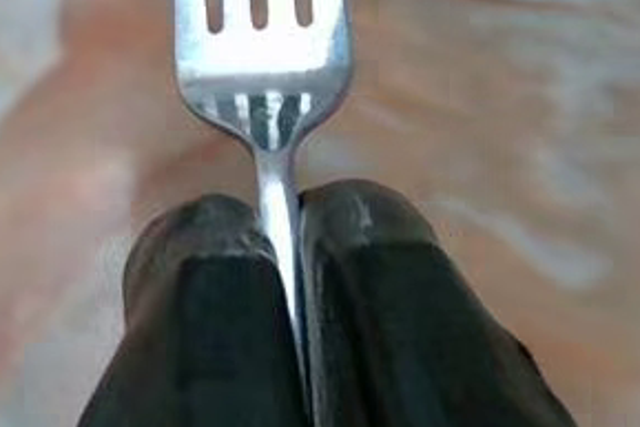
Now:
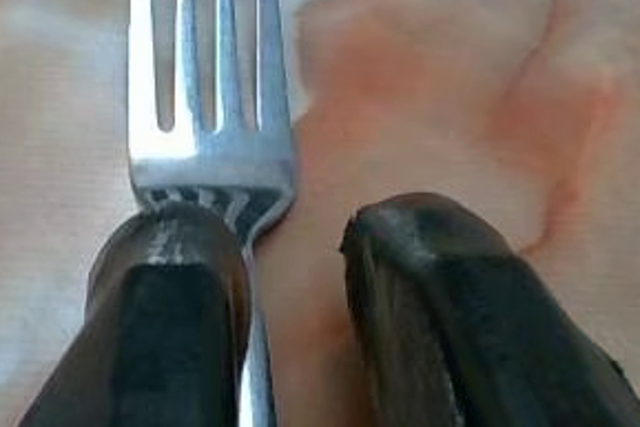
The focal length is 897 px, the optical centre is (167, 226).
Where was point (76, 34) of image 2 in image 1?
out of view
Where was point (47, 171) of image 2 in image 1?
out of view
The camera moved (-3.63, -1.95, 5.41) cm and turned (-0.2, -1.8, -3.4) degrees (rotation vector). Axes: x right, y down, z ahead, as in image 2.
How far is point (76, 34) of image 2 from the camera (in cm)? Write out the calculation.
Match in image 1: out of view, so can't triangulate
Depth ≈ 14.3 cm
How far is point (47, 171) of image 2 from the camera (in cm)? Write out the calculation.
Match in image 1: out of view, so can't triangulate
Depth ≈ 12.6 cm
